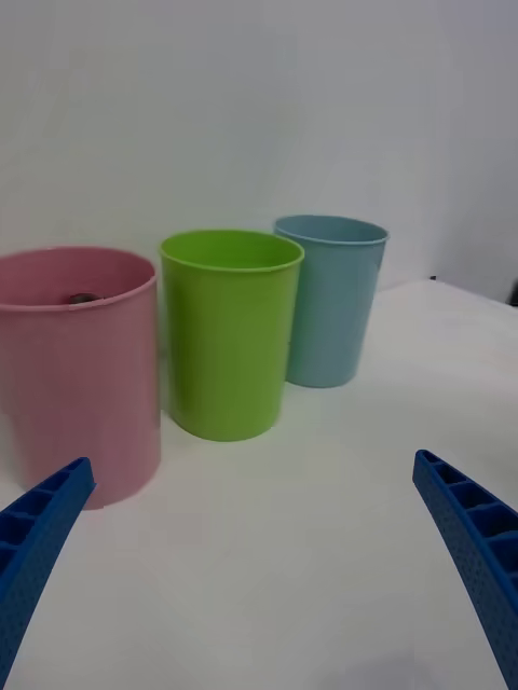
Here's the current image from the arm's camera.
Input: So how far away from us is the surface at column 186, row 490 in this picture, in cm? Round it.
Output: About 45 cm.
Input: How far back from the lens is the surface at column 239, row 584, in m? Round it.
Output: About 0.36 m.
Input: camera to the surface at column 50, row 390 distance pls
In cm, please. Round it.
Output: About 34 cm.
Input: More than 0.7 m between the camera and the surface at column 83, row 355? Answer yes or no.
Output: No.
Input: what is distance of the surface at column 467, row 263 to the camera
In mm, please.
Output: About 1223 mm.
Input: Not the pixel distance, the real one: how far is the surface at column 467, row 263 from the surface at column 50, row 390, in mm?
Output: About 1208 mm.
